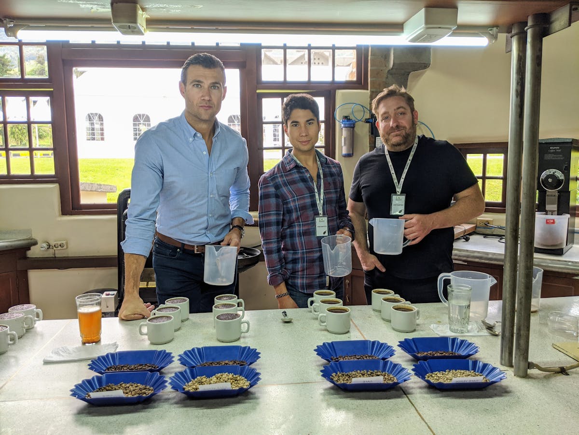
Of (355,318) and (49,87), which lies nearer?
(355,318)

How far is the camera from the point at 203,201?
2061mm

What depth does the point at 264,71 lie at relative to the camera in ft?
13.6

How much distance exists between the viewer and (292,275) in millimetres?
2176

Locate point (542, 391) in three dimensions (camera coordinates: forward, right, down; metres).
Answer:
(1.15, 0.68, 0.47)

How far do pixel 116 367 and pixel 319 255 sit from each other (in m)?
1.16

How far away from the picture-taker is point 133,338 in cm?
155

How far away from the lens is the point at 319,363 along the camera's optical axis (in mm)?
1332

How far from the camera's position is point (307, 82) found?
4.15 m

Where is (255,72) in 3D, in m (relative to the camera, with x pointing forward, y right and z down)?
(4.07, -0.33, -1.38)

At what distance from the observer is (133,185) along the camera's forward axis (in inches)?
74.3

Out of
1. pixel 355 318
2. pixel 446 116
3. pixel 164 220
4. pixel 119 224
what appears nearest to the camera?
pixel 355 318

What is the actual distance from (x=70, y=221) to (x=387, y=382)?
3633mm

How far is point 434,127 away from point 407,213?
6.74 ft

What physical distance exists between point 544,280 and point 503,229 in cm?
87

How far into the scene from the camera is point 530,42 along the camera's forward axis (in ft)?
3.69

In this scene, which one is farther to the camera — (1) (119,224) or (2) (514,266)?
(1) (119,224)

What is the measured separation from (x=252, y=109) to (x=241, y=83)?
28 cm

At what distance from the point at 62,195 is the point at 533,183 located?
156 inches

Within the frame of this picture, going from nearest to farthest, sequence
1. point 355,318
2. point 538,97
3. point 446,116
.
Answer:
point 538,97 < point 355,318 < point 446,116

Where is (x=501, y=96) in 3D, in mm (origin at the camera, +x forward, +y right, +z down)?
(3658, 1825, -1040)

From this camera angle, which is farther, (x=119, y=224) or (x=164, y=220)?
(x=119, y=224)

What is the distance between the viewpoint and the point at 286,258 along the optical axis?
2191 millimetres
